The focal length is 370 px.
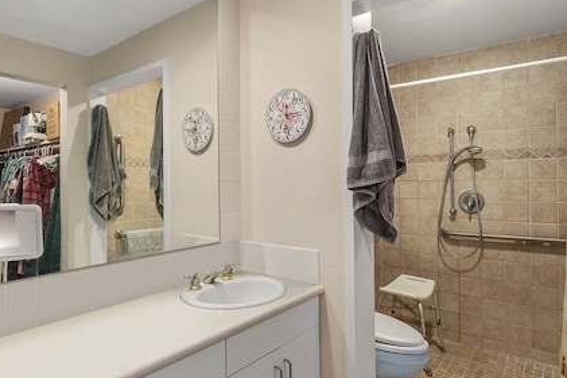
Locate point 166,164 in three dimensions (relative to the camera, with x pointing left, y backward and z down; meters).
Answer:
(0.56, -1.68, -0.11)

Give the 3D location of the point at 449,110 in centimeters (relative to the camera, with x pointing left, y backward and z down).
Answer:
(-127, -311, -60)

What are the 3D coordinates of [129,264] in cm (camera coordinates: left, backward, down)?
(63, -142, 31)

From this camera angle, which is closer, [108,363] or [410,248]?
[108,363]

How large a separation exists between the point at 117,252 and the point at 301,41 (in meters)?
1.24

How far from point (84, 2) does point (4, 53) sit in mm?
382

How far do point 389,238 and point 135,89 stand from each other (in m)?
1.26

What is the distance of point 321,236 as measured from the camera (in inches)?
65.8

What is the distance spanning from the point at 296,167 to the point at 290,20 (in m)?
0.69

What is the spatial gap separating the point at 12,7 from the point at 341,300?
1.64 m

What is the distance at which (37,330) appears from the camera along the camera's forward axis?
1080mm

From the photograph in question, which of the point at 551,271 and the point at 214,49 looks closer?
the point at 214,49

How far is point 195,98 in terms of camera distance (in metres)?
1.79

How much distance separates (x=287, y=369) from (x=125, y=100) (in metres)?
1.28

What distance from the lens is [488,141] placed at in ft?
9.69

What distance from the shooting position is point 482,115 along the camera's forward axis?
298 centimetres

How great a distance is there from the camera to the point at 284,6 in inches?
70.9

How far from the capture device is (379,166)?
148 centimetres

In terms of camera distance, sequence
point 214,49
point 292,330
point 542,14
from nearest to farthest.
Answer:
point 292,330, point 214,49, point 542,14

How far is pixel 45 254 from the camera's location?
116 cm

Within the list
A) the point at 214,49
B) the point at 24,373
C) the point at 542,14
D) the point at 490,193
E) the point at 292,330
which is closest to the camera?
the point at 24,373

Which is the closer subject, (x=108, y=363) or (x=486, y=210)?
(x=108, y=363)

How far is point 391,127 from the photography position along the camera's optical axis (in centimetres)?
159
